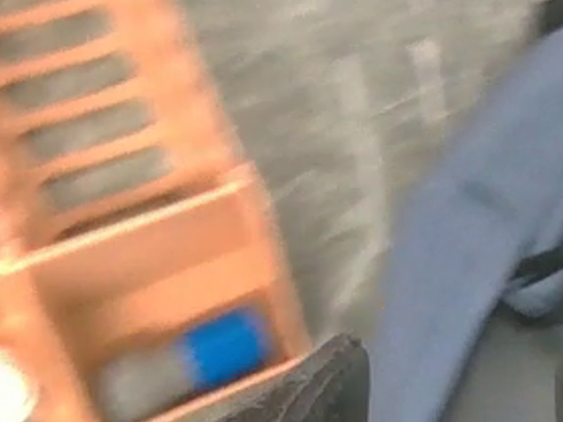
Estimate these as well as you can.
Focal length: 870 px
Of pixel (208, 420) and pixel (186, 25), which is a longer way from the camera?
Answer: Pixel (186, 25)
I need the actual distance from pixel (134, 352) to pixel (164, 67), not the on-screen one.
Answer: 5.1 inches
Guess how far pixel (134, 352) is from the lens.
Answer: 14.3 inches
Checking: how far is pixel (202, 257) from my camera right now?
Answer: 15.4 inches
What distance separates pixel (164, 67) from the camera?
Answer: 16.4 inches
